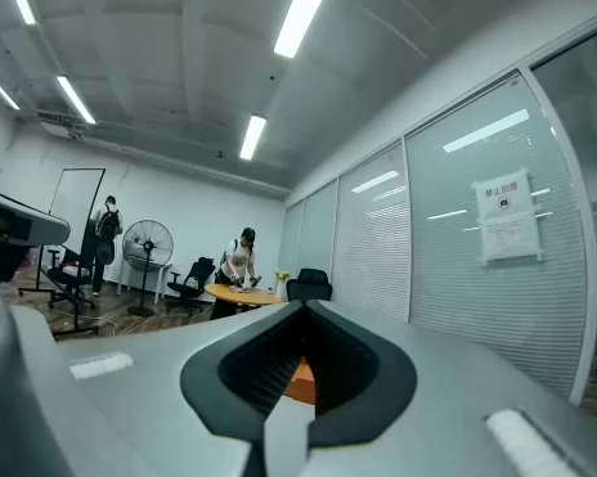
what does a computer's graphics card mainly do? it handles the work of rendering images and video for the display.
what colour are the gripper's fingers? they're black.
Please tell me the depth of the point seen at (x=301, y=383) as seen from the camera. about 1.7 feet
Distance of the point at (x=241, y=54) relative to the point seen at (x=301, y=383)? about 10.4 feet
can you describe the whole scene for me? a gripper with a pale grey body fills the bottom of the view, pointing into a room with white walls and long ceiling lights. one person leans over a wooden-topped table while another stands further left wearing a backpack, near a big standing fan and some office chairs. glass panels with blinds run along the right side, and one has a paper sign taped to it.
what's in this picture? it's a wide-angle view past a dark gripper into an office-like room, with two people, some chairs, a round table and a row of glass panels.
